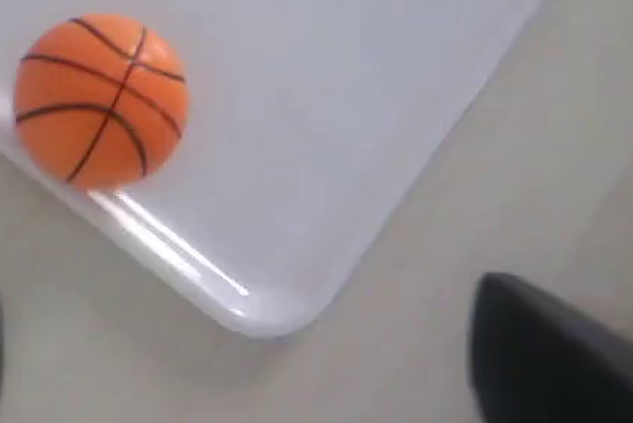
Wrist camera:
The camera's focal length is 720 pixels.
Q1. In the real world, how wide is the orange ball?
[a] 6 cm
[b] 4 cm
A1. a

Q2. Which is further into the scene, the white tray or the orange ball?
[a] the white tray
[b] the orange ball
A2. a

